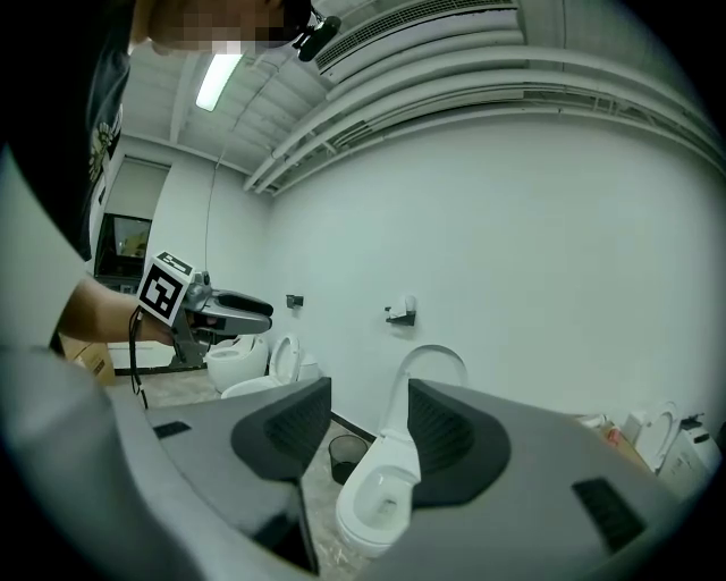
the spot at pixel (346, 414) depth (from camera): 130.7 cm.
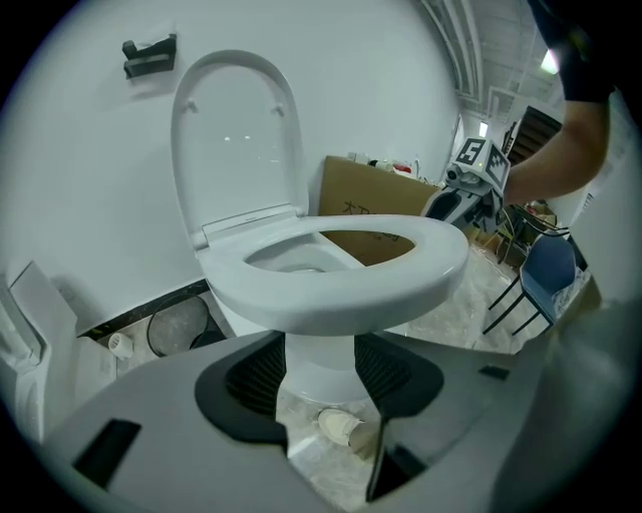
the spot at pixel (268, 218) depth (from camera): 46.4 cm.
